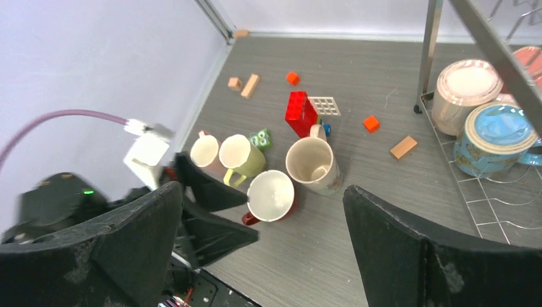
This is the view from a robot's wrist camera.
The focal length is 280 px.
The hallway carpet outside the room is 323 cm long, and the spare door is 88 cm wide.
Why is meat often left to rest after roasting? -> Resting lets the juices settle back through the meat so that fewer run out when it is cut.
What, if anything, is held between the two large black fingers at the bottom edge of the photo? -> Nothing
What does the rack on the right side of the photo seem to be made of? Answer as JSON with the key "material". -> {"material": "metal"}
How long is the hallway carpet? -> The hallway carpet is 323 cm long.
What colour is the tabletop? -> Grey
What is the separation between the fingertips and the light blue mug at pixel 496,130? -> Roughly 40.2 cm
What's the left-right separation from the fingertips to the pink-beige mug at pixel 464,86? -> Right: 30.7 cm
